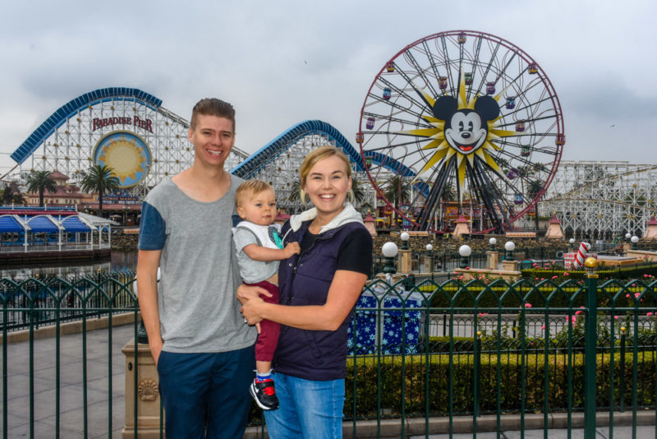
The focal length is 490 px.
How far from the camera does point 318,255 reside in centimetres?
222

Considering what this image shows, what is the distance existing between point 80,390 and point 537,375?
17.8 ft

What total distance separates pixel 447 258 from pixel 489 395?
20.4 meters

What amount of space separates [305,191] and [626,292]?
8.84 feet

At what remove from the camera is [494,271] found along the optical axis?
16.2 m

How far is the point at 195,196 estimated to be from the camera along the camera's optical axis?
7.95 feet

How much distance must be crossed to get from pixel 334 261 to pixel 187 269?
28.7 inches

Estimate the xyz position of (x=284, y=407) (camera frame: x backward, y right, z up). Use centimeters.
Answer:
(-241, -22, -93)

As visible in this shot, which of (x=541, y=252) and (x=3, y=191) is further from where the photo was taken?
(x=3, y=191)

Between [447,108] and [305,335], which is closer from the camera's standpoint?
[305,335]

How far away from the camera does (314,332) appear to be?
2.23 metres

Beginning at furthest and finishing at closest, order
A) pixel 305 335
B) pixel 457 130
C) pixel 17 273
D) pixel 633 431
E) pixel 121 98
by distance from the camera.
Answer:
pixel 121 98, pixel 457 130, pixel 17 273, pixel 633 431, pixel 305 335

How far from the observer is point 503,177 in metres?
32.7

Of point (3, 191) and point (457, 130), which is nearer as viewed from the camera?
point (457, 130)

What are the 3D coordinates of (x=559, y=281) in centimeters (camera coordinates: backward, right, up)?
(-1355, 644, -173)

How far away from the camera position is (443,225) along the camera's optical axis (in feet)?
160

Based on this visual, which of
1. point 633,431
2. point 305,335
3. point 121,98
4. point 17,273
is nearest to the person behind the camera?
point 305,335

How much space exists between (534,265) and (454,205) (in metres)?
34.0

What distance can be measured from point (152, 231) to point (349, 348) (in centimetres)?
421

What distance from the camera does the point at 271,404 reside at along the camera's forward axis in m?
2.34

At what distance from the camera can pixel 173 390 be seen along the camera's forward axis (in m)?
2.37

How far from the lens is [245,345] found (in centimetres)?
246

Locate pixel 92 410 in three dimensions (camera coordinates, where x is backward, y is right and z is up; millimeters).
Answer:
(-5430, -2634, -2131)
